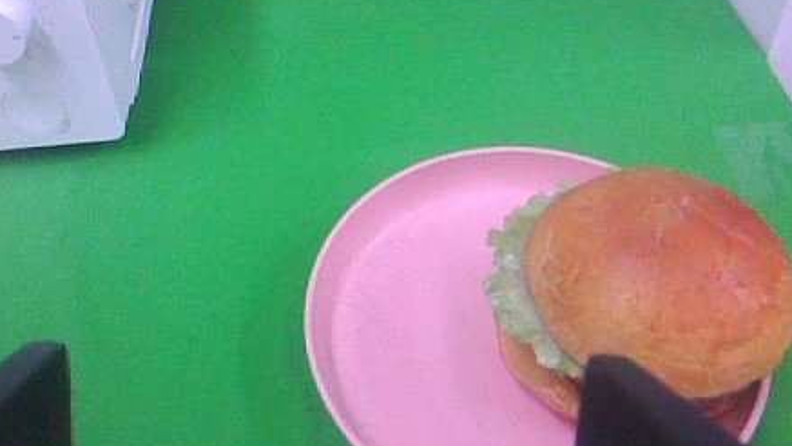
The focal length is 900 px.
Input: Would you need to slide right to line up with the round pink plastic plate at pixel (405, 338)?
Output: Yep.
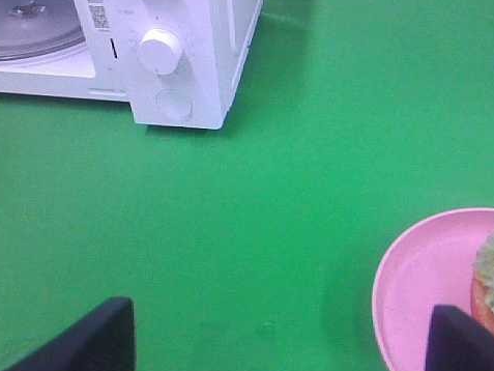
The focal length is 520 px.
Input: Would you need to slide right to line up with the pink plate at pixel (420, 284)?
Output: Yep.
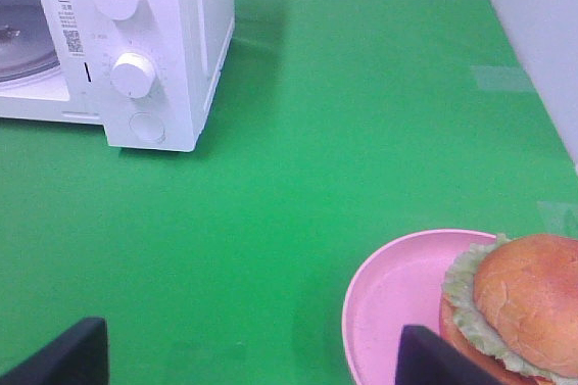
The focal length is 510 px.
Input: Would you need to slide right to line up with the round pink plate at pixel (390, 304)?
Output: Yep.
